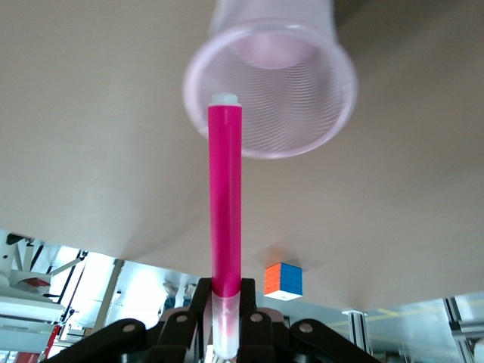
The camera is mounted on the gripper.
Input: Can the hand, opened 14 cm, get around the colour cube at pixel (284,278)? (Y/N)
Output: Y.
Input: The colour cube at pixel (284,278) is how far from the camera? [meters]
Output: 0.609 m.
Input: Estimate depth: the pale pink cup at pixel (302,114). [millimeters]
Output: 202 mm.
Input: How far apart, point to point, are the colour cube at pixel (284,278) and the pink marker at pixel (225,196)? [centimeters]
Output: 52.4 cm.
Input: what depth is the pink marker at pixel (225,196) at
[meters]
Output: 0.130 m.
